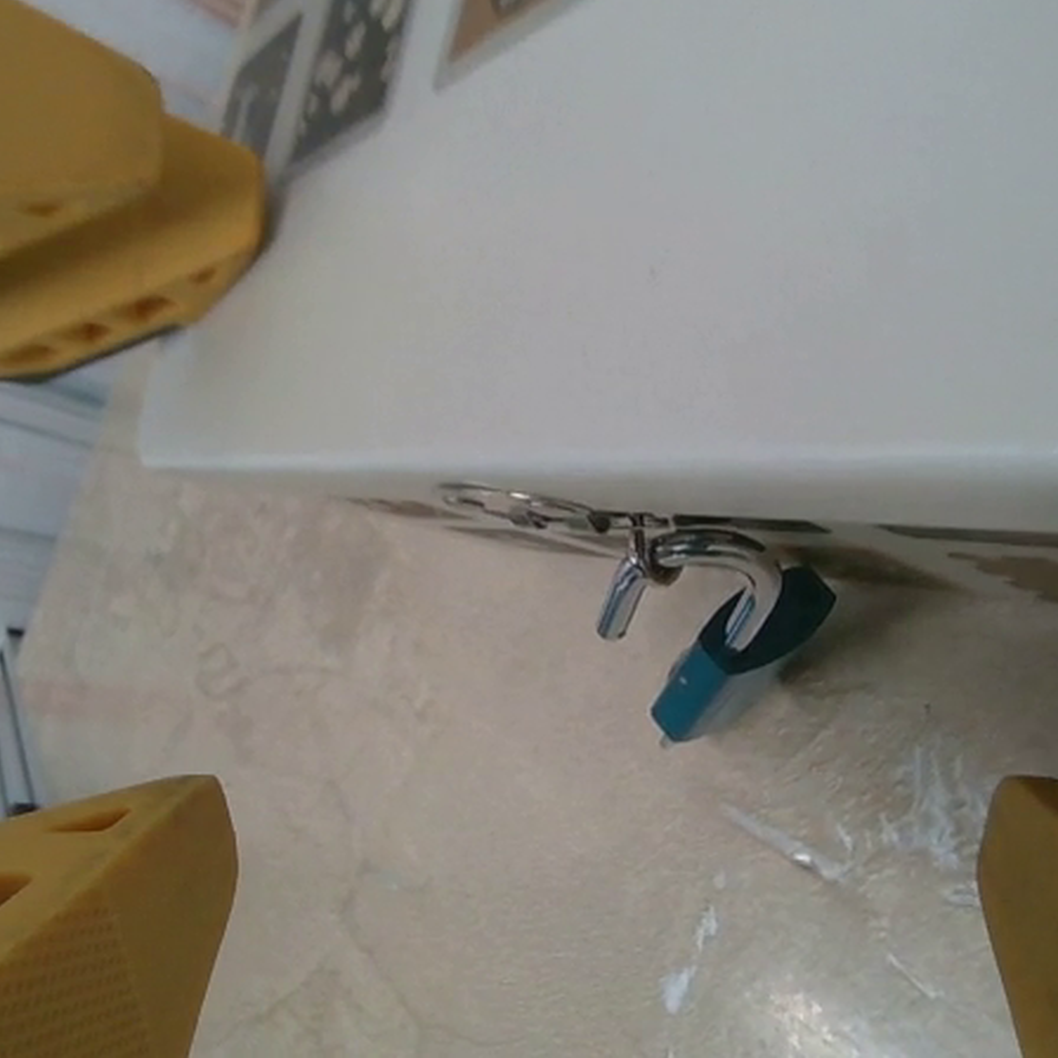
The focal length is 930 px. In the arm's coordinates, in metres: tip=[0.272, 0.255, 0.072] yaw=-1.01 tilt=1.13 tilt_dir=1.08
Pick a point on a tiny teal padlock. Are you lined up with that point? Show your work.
Tiny teal padlock: pixel (745, 655)
Spot straight below the gripper: (913, 848)
Error right in the picture: about -0.009 m
Error up in the picture: about 0.026 m
Picture right, in the arm's axes = (cos(yaw), sin(yaw)) = (cos(-1.01), sin(-1.01)) = (0.532, -0.847)
Picture up, in the arm's axes = (-sin(yaw), cos(yaw)) = (0.847, 0.532)
Move = error right * picture right + error up * picture up = -0.009 * (0.532, -0.847) + 0.026 * (0.847, 0.532) = (0.017, 0.021) m
Target = tip + move = (0.272, 0.255) + (0.017, 0.021) = (0.289, 0.276) m
Length of the move = sqrt(0.017^2 + 0.021^2) = 0.027 m
Lined up (within 0.02 m)? 0.027 >= 0.02, so no
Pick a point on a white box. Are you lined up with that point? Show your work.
White box: pixel (794, 209)
Spot straight below the gripper: (913, 848)
Error right in the picture: about 0.046 m (as if seen from straight overhead; perspective puts the point's pixel left of the landing spot)
Error up in the picture: about 0.035 m
Picture right, in the arm's axes = (cos(yaw), sin(yaw)) = (cos(-1.01), sin(-1.01)) = (0.532, -0.847)
Picture up, in the arm's axes = (-sin(yaw), cos(yaw)) = (0.847, 0.532)
Move = error right * picture right + error up * picture up = 0.046 * (0.532, -0.847) + 0.035 * (0.847, 0.532) = (0.054, -0.020) m
Target = tip + move = (0.272, 0.255) + (0.054, -0.020) = (0.326, 0.235) m
Length of the move = sqrt(0.054^2 + (-0.020)^2) = 0.058 m
Lined up (within 0.02 m)? 0.058 >= 0.02, so no
